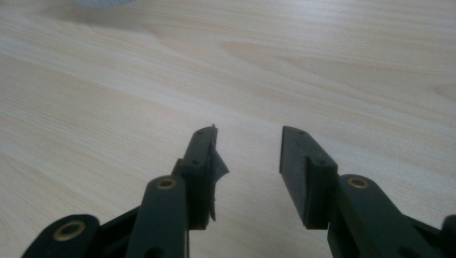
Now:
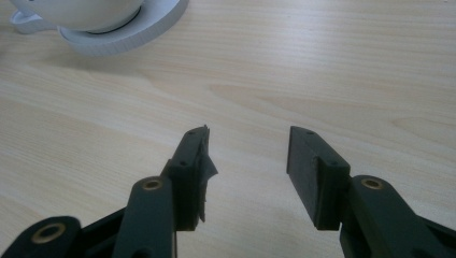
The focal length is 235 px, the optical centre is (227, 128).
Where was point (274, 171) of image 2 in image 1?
hidden
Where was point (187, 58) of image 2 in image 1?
[198, 11]
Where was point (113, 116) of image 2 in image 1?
[118, 76]
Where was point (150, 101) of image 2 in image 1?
[157, 60]
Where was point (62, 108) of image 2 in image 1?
[64, 66]
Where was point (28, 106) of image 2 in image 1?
[29, 64]
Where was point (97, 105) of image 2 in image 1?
[100, 64]
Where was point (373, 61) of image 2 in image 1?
[419, 15]
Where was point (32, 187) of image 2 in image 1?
[40, 149]
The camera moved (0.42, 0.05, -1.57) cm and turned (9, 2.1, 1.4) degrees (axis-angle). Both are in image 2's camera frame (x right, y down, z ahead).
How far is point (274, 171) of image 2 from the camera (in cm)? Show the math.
In image 1: hidden, so can't triangulate
Depth by eye ~ 16.3 cm
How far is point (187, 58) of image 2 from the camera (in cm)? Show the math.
In image 1: (198, 11)
Lens distortion: small
With the camera's turn undone = (198, 11) rotated by (-9, -2.1, -1.4) degrees = (189, 54)
Shift in y = 54 - 58 = -4 px, too small to triangulate
Depth by eye ~ 23.9 cm
